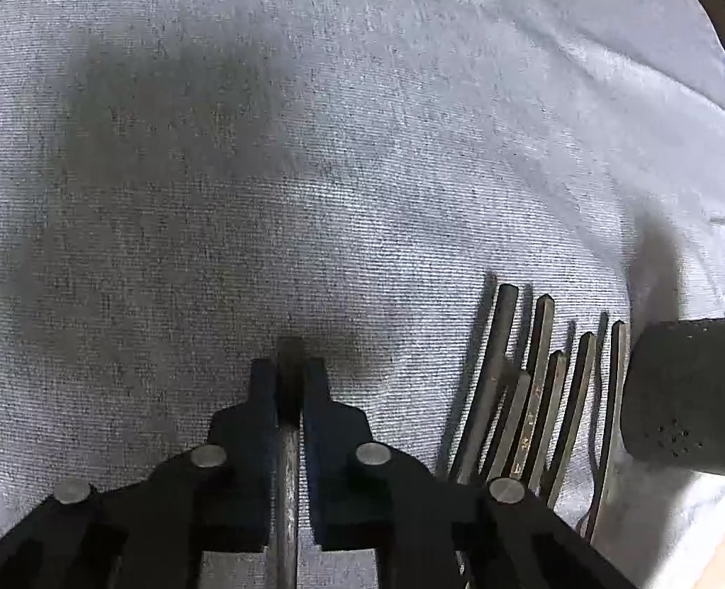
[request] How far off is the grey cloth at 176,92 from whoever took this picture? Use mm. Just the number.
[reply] 122
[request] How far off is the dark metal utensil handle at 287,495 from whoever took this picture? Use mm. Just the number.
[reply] 125
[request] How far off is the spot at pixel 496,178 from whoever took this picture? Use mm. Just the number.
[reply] 164
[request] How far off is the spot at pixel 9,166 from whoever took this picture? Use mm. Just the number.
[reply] 100
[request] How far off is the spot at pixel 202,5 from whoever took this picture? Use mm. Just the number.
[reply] 126
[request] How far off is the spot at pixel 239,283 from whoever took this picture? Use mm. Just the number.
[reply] 126
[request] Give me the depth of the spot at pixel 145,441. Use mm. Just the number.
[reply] 112
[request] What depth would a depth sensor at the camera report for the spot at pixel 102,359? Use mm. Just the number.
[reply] 109
